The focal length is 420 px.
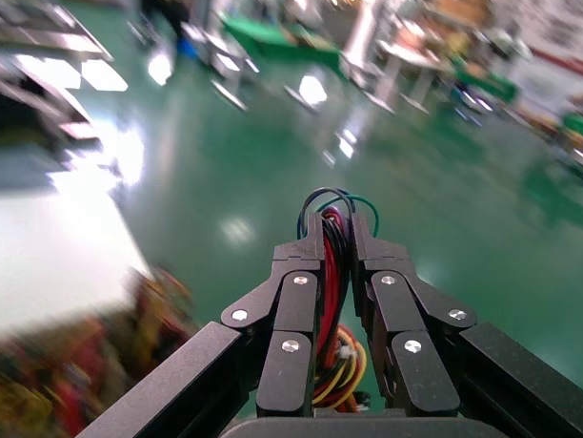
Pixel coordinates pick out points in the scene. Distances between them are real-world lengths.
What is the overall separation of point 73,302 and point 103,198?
14.40 inches

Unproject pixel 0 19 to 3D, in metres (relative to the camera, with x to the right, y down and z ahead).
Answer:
(-0.943, -0.647, 1.383)

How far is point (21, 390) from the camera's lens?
42.4 centimetres

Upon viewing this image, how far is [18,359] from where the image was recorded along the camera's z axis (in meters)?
0.431

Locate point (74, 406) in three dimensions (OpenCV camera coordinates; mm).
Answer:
(-217, 188, 421)

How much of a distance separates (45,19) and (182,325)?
58.38 inches

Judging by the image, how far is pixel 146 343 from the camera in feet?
1.644

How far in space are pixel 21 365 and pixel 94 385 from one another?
7.4cm

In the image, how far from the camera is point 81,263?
2.999 feet

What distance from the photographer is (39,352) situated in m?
0.443

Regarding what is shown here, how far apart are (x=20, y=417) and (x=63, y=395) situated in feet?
0.126

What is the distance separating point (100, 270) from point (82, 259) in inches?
2.04

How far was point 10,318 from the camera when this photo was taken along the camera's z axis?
0.768 metres

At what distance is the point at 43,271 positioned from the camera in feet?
2.855

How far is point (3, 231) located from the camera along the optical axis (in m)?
0.929

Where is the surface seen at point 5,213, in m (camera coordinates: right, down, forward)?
(-0.655, -0.013, 0.973)

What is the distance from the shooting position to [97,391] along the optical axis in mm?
434
